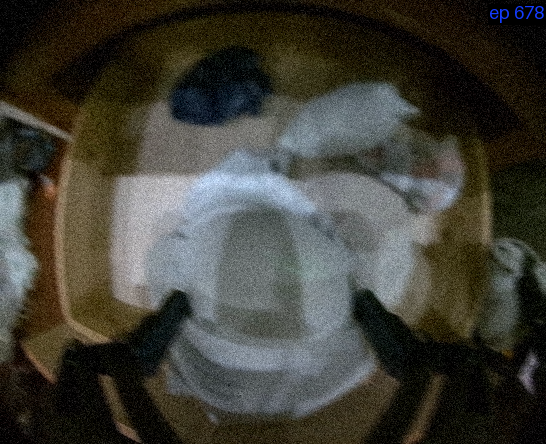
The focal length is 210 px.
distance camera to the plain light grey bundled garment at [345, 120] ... 11.5 cm
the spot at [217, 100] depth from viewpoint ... 14.7 cm
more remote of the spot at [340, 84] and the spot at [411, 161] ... The spot at [340, 84]
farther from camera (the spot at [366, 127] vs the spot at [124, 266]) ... The spot at [124, 266]
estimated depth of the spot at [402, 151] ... 12.7 cm
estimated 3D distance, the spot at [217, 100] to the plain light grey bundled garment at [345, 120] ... 10.4 cm
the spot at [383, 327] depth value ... 7.5 cm
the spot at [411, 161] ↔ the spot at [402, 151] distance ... 1.0 cm
